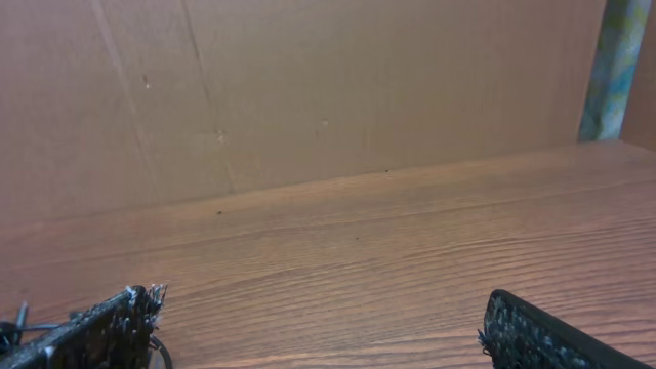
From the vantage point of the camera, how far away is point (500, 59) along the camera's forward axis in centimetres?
56.3

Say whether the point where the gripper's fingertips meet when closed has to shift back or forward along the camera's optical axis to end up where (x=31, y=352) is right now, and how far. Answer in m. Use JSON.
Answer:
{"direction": "back", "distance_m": 0.035}

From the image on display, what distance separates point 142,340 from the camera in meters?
0.090

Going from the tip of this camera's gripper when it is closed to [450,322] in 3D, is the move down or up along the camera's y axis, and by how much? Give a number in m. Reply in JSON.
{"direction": "down", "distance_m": 0.094}

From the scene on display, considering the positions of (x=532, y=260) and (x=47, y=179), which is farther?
(x=47, y=179)

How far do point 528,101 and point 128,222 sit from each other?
0.749 metres

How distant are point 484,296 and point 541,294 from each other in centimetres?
5.3

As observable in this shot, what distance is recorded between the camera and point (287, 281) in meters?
0.391

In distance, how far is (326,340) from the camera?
0.308m

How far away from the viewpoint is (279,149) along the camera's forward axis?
0.615 m

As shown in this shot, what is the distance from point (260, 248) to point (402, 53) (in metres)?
0.388

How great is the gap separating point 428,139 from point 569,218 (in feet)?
0.861

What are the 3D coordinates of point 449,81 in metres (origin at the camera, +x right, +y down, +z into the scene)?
(0.216, -0.176, 0.575)

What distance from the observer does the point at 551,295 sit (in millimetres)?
316

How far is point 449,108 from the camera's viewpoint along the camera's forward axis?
1.950 feet

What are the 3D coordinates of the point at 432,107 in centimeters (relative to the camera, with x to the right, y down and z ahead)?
(19.1, -13.5, 59.2)

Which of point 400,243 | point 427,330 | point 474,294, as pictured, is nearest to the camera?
point 427,330

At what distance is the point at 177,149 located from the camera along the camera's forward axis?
61.0cm

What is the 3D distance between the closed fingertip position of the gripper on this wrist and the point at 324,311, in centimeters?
26.4

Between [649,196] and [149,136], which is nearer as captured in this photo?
[649,196]

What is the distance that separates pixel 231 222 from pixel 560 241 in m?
0.453

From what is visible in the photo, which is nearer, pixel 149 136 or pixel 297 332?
pixel 297 332

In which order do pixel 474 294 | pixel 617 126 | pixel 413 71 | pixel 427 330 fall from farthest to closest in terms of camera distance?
pixel 617 126
pixel 413 71
pixel 474 294
pixel 427 330

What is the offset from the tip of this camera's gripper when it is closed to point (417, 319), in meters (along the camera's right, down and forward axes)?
(0.088, 0.095, 0.220)

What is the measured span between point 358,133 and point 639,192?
412 mm

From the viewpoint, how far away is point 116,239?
546 millimetres

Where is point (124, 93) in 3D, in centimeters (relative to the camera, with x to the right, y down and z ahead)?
(-34.5, -15.3, 56.8)
